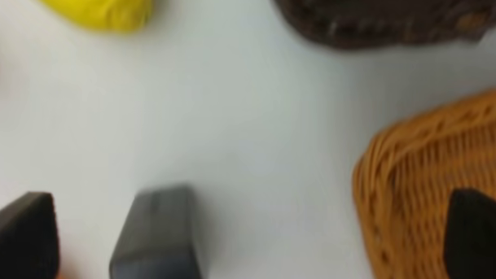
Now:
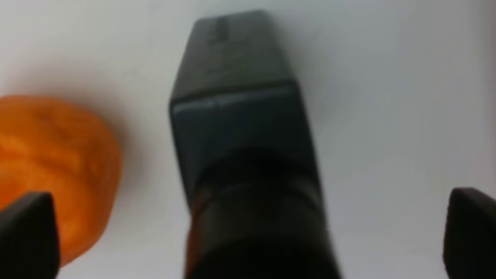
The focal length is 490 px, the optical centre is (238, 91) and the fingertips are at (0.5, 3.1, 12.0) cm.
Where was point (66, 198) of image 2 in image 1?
out of view
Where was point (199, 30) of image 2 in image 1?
[138, 202]
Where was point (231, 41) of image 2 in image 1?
[160, 213]
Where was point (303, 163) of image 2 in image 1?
out of view
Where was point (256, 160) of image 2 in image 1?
out of view
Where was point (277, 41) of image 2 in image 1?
[191, 211]
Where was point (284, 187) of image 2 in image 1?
out of view
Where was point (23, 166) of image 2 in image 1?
out of view
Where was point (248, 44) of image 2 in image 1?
[170, 216]
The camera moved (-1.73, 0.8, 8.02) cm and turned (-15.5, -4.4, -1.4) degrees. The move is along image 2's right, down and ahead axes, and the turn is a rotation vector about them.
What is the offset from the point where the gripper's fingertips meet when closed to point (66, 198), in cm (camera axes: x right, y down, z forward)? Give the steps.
In image 1: out of view, so can't triangulate
Depth ≈ 17.8 cm
Right of the camera = (x - centre x) × depth / focal length = (66 - 238) × 17.8 / 490 = -6.2 cm
Down from the camera = (y - centre y) × depth / focal length = (198 - 91) × 17.8 / 490 = 3.9 cm
From the fingertips = (right, down, depth) - fingertips = (-6.2, 3.9, 17.8) - (0.5, 3.1, 12.0) = (-6.7, 0.8, 5.8) cm
If I closed now, would that point be between the fingertips? no
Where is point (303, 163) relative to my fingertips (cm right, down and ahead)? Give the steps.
In image 1: out of view, so can't triangulate
Depth ≈ 12.2 cm
Right of the camera = (x - centre x) × depth / focal length = (303 - 238) × 12.2 / 490 = 1.6 cm
Down from the camera = (y - centre y) × depth / focal length = (163 - 91) × 12.2 / 490 = 1.8 cm
From the fingertips = (right, down, depth) - fingertips = (1.6, 1.8, 12.2) - (0.5, 3.1, 12.0) = (1.1, -1.3, 0.2) cm
If I closed now, would that point be between the fingertips? maybe
